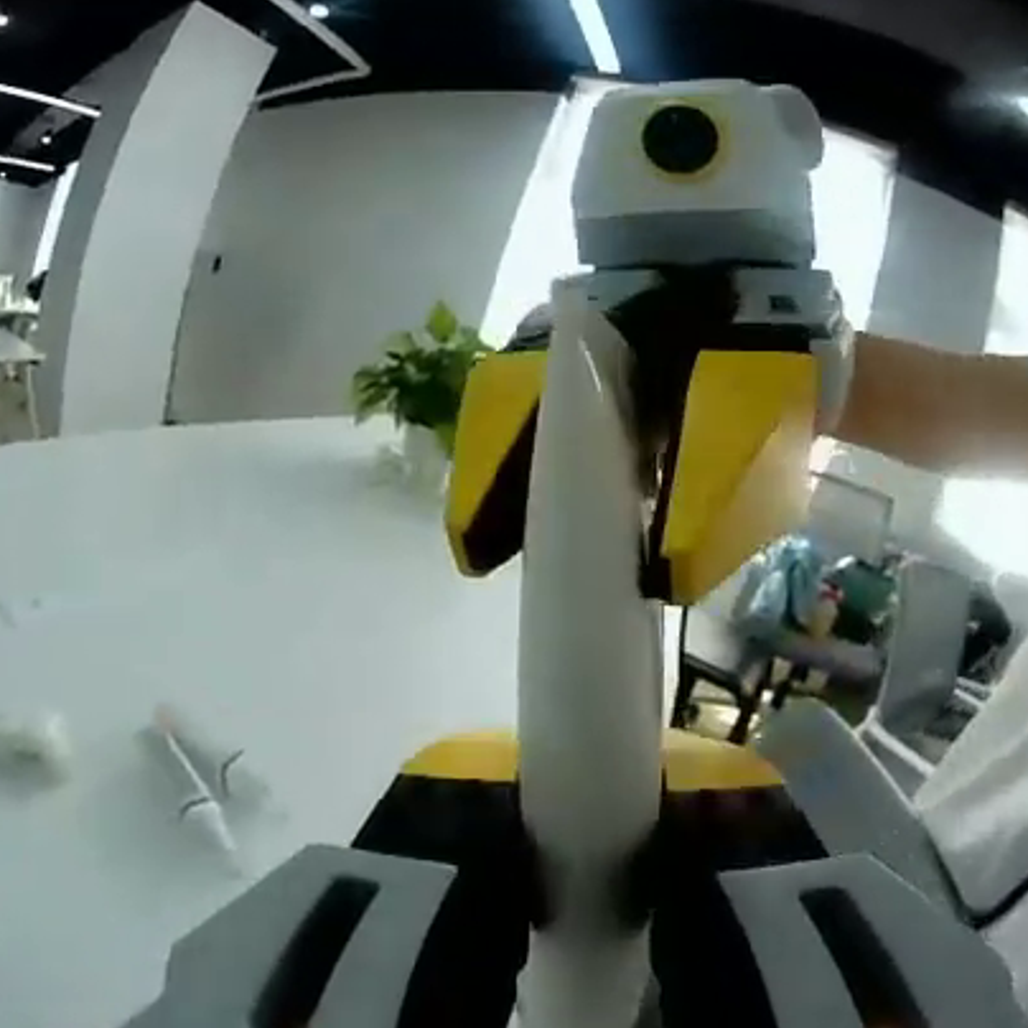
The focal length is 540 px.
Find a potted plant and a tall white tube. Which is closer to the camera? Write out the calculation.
Potted plant: at (416, 382), depth ≈ 102.8 cm
Tall white tube: at (591, 637), depth ≈ 7.9 cm
Depths: 7.9 < 102.8
Closer: tall white tube
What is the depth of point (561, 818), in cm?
7.2
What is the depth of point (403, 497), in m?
1.001
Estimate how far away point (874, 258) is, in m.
2.248
